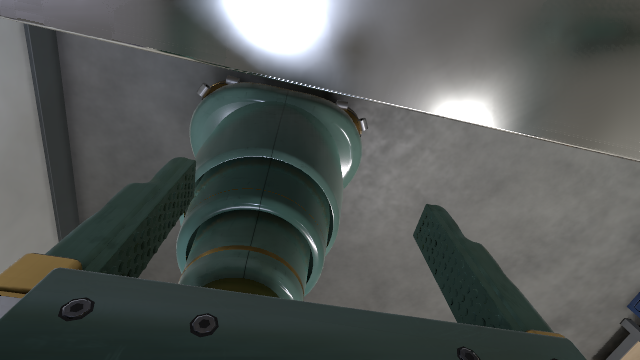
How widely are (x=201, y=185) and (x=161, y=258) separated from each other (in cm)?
92.7

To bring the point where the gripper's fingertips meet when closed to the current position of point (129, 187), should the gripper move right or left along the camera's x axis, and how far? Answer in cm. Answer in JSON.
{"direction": "left", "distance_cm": 6.3}

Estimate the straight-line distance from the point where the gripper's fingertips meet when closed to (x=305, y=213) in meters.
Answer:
0.34

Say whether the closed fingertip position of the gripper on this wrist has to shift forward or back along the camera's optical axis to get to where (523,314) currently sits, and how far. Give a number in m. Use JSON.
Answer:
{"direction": "back", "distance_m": 0.058}

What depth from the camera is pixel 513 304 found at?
0.10 m

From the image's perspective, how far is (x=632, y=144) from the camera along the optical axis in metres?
0.31

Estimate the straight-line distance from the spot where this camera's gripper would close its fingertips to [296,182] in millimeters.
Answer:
383

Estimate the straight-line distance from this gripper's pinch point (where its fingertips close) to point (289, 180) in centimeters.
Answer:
37.7

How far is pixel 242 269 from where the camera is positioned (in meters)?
0.39

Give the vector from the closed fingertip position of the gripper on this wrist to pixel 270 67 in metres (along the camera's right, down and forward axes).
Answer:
(-0.039, -0.107, 0.116)

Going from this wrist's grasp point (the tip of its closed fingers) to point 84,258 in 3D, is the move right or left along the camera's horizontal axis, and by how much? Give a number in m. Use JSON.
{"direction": "left", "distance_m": 0.054}

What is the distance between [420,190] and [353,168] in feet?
1.47

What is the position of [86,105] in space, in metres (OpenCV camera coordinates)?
(-0.760, -0.243, 1.016)

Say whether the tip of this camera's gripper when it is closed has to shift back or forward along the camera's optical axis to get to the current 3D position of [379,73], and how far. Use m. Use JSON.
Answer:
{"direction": "forward", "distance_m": 0.121}

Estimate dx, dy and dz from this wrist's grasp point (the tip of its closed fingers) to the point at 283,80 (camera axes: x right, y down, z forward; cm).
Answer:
(-2.8, -9.7, 12.2)

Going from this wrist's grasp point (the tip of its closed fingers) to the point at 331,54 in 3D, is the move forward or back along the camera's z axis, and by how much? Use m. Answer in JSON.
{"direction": "forward", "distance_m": 0.113}

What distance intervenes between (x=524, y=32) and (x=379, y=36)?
123 mm

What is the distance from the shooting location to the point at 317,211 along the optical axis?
1.747 ft

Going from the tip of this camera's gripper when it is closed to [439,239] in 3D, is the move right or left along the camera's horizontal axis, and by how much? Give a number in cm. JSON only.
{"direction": "right", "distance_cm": 5.6}

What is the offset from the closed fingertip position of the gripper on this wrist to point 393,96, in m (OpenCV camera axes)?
(0.070, -0.086, 0.131)
